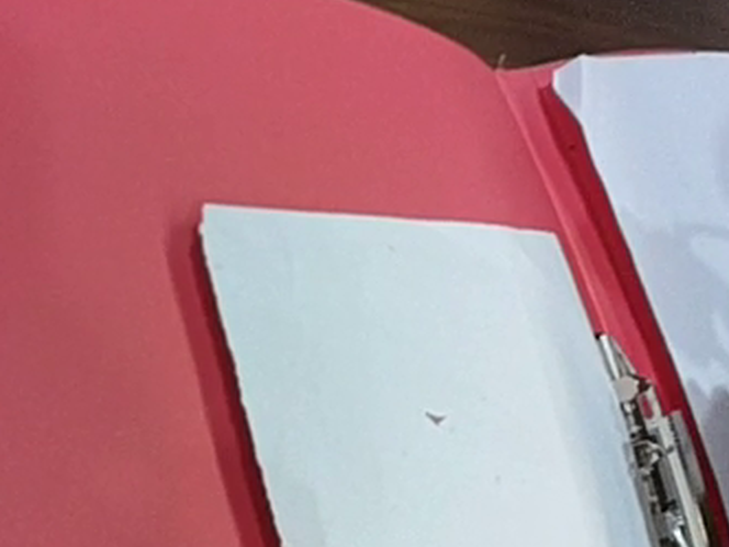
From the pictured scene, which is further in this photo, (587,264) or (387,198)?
(587,264)

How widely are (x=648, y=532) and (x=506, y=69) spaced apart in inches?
7.06

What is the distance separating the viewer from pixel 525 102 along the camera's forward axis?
0.916ft

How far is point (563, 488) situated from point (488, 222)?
0.084 meters

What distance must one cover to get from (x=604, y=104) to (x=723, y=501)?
6.15 inches

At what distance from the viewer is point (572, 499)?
199 millimetres

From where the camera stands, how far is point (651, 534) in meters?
0.215

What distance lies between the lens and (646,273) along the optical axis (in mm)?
262

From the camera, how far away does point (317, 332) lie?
0.556 ft

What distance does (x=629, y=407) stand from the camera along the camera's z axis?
229mm

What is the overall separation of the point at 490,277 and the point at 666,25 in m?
0.232

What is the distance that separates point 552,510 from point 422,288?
0.070 meters

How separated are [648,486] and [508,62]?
0.169 metres

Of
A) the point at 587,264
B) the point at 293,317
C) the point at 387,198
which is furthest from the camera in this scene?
the point at 587,264

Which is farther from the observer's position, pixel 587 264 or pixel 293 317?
pixel 587 264

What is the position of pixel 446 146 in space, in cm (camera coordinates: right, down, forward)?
(2.7, -4.1, 23.8)

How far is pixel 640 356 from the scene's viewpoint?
255 mm

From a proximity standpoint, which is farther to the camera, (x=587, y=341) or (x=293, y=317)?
(x=587, y=341)

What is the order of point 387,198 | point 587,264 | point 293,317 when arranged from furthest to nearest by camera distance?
point 587,264, point 387,198, point 293,317

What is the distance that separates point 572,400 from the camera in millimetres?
216

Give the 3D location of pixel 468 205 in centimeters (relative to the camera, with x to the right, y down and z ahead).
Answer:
(3.3, -2.1, 23.2)

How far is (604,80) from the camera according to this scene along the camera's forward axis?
0.951 feet

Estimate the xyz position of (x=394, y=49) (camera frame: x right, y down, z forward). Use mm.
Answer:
(11, -75, 245)
